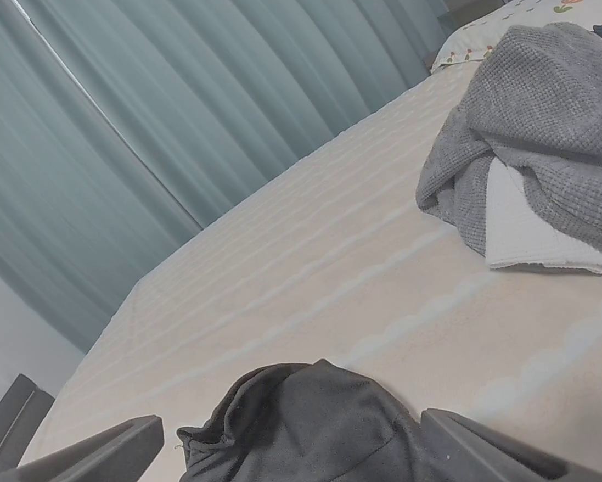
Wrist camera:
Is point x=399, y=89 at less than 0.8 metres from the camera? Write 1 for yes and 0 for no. 0
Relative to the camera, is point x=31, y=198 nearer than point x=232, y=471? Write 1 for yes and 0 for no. 0
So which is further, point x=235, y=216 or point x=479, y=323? point x=235, y=216
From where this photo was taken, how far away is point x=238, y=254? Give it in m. about 0.545 metres
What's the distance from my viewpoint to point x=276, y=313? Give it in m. about 0.301 metres
